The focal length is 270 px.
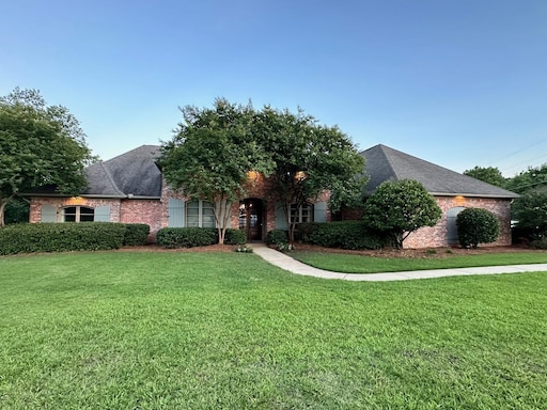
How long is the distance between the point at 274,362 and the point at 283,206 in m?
12.1

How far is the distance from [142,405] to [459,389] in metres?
2.60

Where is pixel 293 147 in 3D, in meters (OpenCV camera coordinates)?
(0.88, -2.54, 12.23)

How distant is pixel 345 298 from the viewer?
4963 millimetres

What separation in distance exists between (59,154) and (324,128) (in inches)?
456

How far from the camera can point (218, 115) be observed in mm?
11939

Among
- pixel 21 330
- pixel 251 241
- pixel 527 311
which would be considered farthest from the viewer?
pixel 251 241

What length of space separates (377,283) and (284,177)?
27.0 feet

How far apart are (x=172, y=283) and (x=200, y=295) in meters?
1.20

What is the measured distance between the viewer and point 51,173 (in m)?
11.8

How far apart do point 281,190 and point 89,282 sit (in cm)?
935

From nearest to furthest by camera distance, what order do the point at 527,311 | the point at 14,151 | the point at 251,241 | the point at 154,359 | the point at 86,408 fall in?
the point at 86,408 < the point at 154,359 < the point at 527,311 < the point at 14,151 < the point at 251,241

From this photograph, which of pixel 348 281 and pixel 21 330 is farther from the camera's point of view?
pixel 348 281

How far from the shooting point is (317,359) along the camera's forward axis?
111 inches

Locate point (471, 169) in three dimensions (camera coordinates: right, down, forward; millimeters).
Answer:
(22891, -4130, 31688)

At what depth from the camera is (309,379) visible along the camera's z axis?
2.46 metres

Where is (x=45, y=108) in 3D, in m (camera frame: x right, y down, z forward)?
(-11.87, -5.03, 14.42)

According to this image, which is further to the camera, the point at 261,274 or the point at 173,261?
the point at 173,261

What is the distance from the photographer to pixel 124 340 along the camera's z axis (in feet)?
10.6

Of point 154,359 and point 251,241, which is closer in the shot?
point 154,359

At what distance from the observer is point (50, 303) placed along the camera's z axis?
4594 mm

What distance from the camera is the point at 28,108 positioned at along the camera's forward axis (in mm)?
11844

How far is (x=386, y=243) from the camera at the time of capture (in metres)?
12.1
